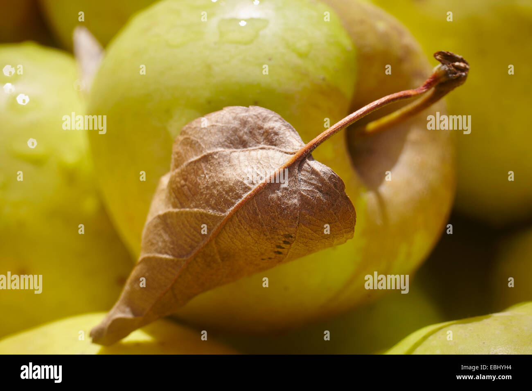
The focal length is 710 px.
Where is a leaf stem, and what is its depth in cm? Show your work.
Location: (434, 83)
Edge pixels: (284, 165), (467, 64)
Size in pixels = √((467 − 284)² + (165 − 64)²) = 209 px
Physical size ≈ 4.0 cm
Distance = focal length × physical size ÷ size in pixels = 710 × 4.0 ÷ 209 = 13.6 cm
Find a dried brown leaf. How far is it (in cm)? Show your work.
Location: (229, 215)
Edge pixels: (91, 332), (303, 144)
Size in pixels = √((303 − 91)² + (332 − 144)²) = 283 px
Physical size ≈ 5.0 cm
Distance = focal length × physical size ÷ size in pixels = 710 × 5.0 ÷ 283 = 12.5 cm
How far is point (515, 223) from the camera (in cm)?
19.4
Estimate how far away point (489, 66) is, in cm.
17.2
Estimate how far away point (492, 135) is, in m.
0.179
